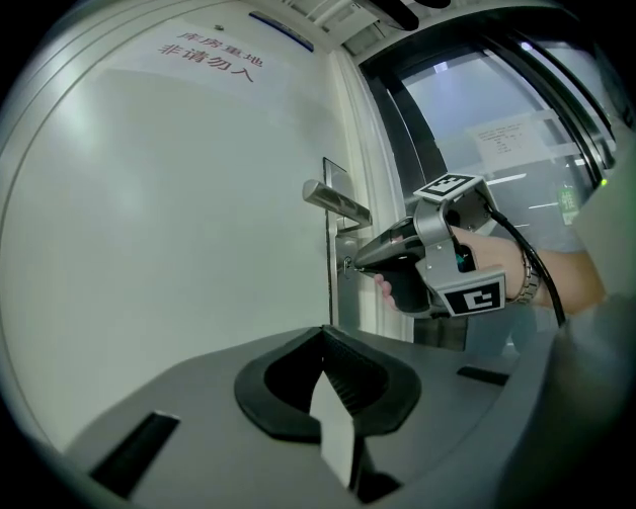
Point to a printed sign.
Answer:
(212, 59)

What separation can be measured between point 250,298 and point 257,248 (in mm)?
54

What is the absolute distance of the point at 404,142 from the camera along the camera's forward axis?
0.534 meters

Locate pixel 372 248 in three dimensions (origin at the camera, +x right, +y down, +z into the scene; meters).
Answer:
(0.070, -0.008, 0.190)

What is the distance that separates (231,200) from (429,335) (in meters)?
0.629

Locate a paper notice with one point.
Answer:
(510,140)

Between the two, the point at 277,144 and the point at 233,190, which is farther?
the point at 277,144

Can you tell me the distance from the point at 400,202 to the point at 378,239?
1.178 feet

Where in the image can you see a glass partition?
[470, 107]

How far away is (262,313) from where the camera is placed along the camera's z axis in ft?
0.517

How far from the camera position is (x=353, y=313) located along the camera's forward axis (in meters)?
0.255

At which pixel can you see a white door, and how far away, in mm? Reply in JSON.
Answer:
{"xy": [177, 249], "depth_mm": 108}

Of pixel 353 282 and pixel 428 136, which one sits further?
pixel 428 136

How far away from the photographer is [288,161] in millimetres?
201

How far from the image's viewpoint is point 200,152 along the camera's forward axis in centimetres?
12.1

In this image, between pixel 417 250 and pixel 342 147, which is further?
pixel 342 147

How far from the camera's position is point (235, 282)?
142mm

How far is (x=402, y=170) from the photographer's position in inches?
20.27

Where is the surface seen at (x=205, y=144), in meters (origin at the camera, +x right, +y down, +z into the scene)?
(-0.126, -0.123, 0.125)

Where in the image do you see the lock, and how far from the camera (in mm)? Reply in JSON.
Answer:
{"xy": [345, 265], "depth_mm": 249}

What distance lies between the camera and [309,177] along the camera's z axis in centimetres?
22.7

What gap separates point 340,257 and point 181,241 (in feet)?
0.683
